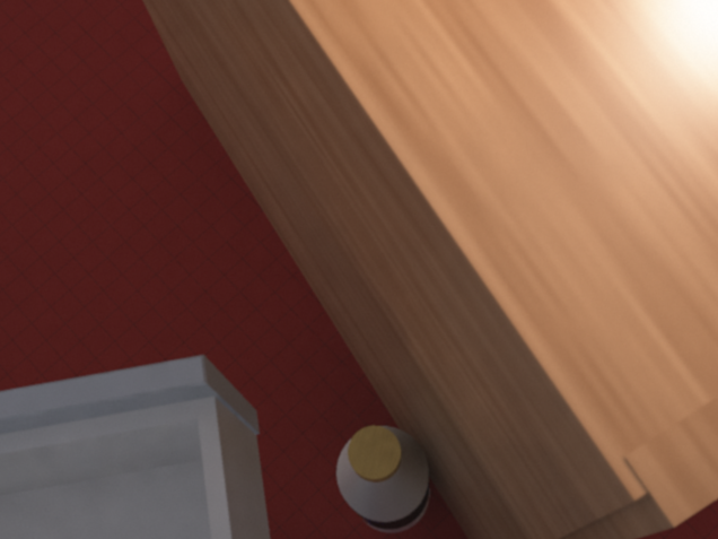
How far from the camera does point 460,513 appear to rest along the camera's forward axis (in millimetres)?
704

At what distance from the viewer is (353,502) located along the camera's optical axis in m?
0.645

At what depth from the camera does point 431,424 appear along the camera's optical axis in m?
0.530

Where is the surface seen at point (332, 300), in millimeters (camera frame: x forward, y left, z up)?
(697, 18, -21)

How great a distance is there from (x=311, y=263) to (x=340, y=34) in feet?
1.476

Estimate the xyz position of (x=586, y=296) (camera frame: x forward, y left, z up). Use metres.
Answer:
(0.224, -0.050, -0.006)

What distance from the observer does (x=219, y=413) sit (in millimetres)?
423

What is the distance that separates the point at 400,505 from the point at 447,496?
0.096 meters

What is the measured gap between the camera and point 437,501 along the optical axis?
0.785m

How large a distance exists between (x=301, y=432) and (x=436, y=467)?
0.170 metres

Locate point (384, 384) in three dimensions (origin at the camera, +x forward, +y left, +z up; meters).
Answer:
(0.689, -0.017, -0.079)

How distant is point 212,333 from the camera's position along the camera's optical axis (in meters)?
0.840

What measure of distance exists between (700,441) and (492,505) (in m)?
0.273

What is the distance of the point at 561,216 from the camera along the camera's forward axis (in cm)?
23.0

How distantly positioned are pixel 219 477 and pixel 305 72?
18.7 cm

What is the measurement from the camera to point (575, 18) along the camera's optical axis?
0.246m

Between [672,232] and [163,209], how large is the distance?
27.37 inches

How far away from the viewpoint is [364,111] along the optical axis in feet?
0.802
